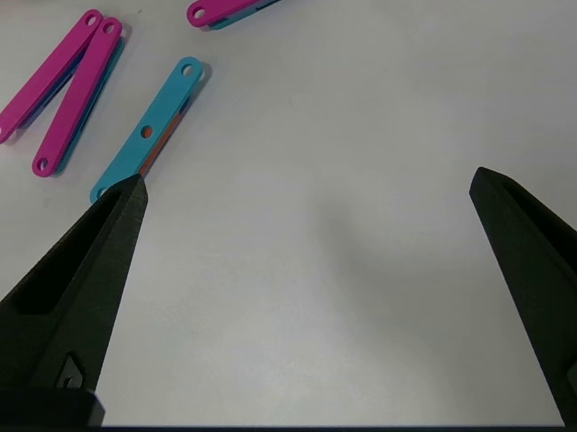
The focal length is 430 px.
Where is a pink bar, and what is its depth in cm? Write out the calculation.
Position in the image: (106, 39)
Opposite edges: (40, 176), (116, 19)
Span in pixels = √((116 − 40)² + (176 − 19)²) = 174 px
Real span ≈ 12.9 cm
Distance = focal length × real span ÷ span in pixels = 430 × 12.9 ÷ 174 = 31.9 cm
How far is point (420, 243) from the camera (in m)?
0.23
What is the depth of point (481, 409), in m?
0.20
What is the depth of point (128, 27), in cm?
32.6
